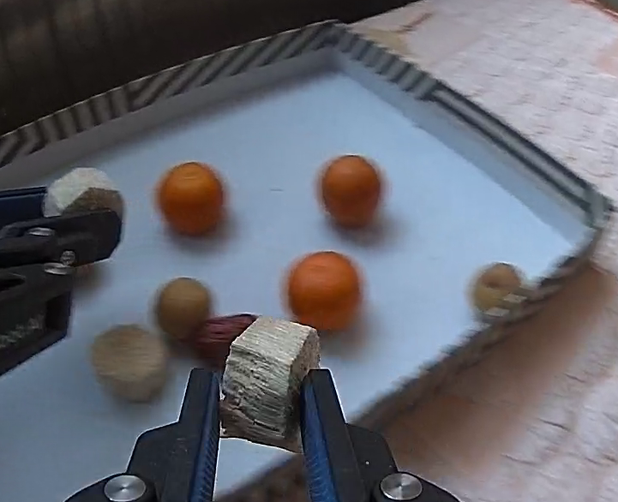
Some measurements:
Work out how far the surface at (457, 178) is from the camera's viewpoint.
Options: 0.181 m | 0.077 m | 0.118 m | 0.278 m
0.278 m
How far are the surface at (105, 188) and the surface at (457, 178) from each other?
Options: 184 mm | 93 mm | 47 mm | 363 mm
184 mm
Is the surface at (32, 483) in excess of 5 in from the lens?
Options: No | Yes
Yes
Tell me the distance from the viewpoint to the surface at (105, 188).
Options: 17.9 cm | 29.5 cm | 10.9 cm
17.9 cm
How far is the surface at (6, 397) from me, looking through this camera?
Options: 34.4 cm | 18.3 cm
18.3 cm
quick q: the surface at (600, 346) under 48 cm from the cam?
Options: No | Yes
Yes
